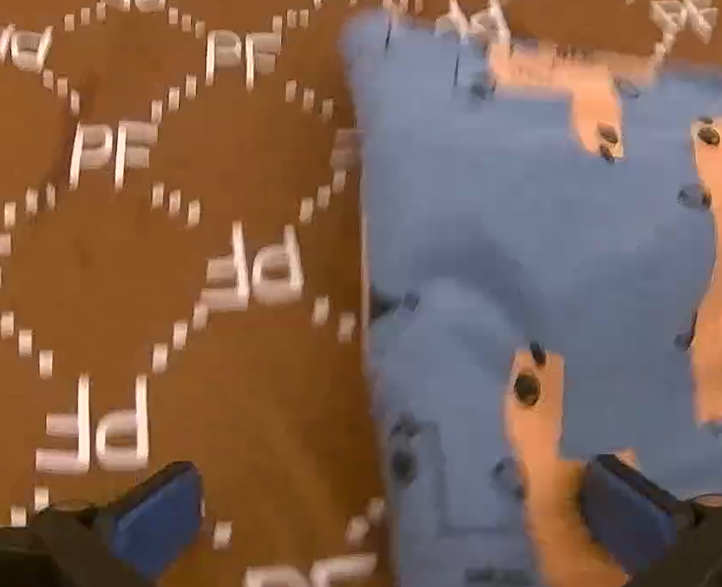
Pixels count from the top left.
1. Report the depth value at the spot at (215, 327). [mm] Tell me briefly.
In camera coordinates, the spot at (215, 327) has a depth of 189 mm.
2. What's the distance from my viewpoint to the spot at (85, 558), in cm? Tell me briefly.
The spot at (85, 558) sits 8.2 cm from the camera.
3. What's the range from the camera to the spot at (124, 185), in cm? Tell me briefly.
Along the camera's viewing axis, the spot at (124, 185) is 21.8 cm out.
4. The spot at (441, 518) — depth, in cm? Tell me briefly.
The z-distance from the camera to the spot at (441, 518) is 13.7 cm.
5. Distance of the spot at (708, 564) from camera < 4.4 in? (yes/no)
Yes.
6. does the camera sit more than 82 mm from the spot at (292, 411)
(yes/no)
Yes.
